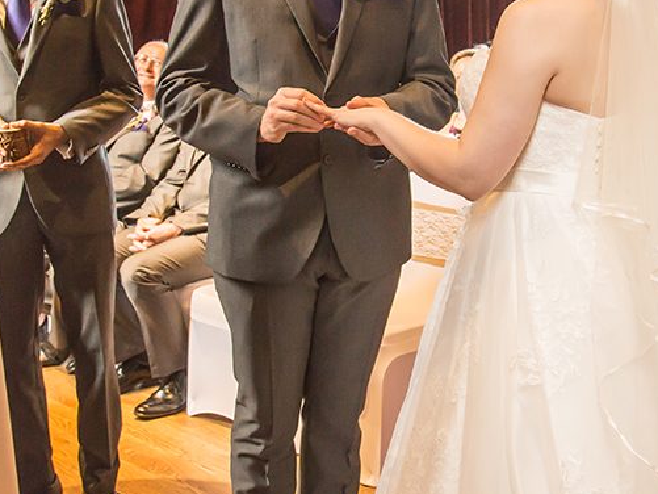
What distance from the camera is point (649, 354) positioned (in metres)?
1.90

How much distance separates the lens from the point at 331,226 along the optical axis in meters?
2.24

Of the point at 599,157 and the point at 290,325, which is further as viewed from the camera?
the point at 290,325

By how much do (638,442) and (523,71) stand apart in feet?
2.20

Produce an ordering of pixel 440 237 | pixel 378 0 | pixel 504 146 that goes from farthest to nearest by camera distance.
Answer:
pixel 440 237
pixel 378 0
pixel 504 146

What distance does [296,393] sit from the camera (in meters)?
2.35

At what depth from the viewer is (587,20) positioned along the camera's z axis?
184 centimetres

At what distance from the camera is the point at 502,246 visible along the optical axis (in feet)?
6.53

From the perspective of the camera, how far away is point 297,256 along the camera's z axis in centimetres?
223

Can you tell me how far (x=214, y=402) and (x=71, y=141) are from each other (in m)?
1.53

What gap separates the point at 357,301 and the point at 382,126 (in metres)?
0.49

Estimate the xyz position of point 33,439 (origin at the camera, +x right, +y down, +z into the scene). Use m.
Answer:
(-0.82, 0.53, 2.93)

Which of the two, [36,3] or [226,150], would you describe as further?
[36,3]

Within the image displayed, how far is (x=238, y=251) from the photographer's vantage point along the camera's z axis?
2246 millimetres

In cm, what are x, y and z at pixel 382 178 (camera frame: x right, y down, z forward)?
(12, -15, 231)

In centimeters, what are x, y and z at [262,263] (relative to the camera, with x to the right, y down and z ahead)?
(-14, 3, 224)

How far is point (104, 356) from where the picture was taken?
2.89m

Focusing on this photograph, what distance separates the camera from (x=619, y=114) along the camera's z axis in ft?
6.18

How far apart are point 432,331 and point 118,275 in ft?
8.27

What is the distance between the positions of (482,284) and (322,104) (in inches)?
18.2

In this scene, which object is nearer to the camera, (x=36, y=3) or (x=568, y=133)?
(x=568, y=133)

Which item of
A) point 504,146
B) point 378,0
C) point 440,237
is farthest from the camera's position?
point 440,237

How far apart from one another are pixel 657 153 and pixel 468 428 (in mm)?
613
